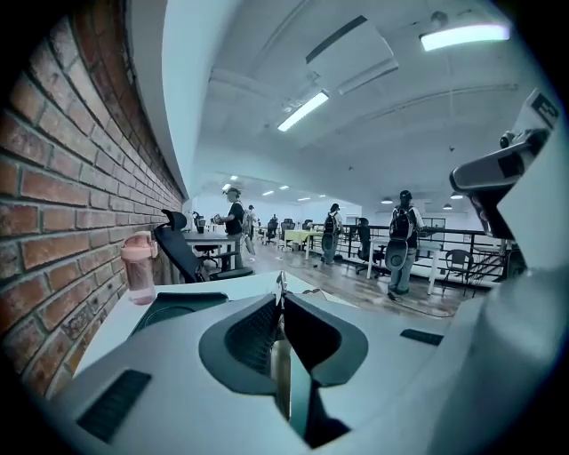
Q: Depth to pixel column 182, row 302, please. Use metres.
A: About 0.20 m
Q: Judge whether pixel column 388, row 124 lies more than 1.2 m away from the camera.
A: Yes
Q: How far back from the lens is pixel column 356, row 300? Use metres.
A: About 1.62 m
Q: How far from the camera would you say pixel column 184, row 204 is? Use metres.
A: About 2.36 m
